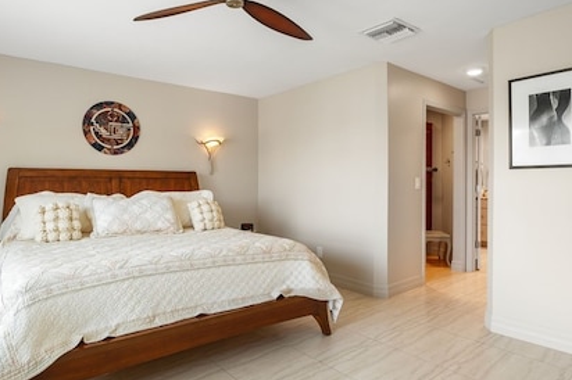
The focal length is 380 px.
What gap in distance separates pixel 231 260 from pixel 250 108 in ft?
10.8

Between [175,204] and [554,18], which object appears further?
[175,204]

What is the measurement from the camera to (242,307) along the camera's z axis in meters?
2.53

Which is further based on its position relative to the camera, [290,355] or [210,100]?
[210,100]

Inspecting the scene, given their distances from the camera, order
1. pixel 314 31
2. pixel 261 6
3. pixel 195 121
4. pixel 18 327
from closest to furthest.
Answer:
1. pixel 18 327
2. pixel 261 6
3. pixel 314 31
4. pixel 195 121

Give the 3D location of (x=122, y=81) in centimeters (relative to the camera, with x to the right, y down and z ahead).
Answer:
(-185, -123, 426)

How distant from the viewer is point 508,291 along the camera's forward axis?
2.95 metres

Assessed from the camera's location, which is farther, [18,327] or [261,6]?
[261,6]

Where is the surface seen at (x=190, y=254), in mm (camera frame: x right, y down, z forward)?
(-607, 411, 2408)

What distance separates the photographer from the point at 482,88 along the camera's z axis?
472cm

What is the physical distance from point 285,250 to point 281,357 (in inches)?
28.9

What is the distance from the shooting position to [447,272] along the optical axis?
497cm

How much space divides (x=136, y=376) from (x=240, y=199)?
3.14 meters

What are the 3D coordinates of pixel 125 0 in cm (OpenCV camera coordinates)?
(-110, -130, 259)

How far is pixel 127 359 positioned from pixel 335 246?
2.73m

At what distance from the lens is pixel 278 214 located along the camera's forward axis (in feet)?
16.9

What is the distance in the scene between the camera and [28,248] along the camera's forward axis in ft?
8.93

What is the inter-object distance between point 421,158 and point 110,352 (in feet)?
11.7

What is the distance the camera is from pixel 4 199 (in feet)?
11.7

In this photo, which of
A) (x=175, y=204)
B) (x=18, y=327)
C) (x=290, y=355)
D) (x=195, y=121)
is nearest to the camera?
(x=18, y=327)

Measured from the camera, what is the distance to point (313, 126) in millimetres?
4624

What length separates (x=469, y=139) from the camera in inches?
190

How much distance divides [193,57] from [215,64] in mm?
275
